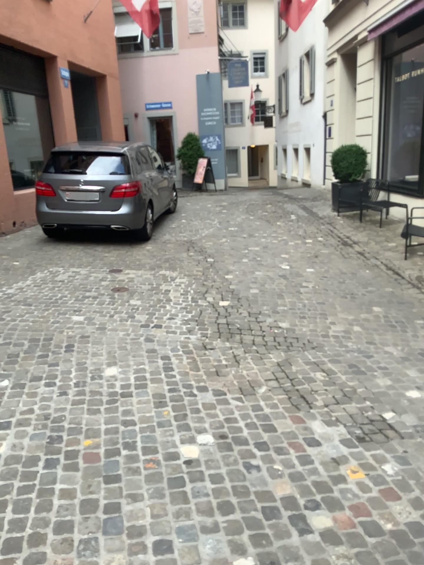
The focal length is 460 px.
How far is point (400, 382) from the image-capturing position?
11.1 ft

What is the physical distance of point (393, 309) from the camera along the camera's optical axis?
4863 millimetres

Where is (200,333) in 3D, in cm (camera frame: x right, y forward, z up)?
(-9, 409, -50)

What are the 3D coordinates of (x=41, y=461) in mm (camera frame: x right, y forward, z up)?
(-860, 2355, -941)

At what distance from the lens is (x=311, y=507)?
7.11 feet

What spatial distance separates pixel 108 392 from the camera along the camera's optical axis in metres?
3.05

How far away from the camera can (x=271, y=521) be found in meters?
2.08

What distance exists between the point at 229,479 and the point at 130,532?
564mm

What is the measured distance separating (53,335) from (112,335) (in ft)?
1.63

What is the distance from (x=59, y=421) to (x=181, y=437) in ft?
2.37

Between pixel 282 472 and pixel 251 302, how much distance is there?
8.50ft

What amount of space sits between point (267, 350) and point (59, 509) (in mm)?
2145

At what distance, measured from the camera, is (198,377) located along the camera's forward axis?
11.0 feet

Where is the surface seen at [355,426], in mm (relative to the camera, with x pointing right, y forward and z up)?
(878, 2812, -909)

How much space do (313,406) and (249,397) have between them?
16.6 inches

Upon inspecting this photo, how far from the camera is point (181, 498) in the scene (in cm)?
216

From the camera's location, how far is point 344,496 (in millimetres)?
2242

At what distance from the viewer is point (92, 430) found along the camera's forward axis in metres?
2.64
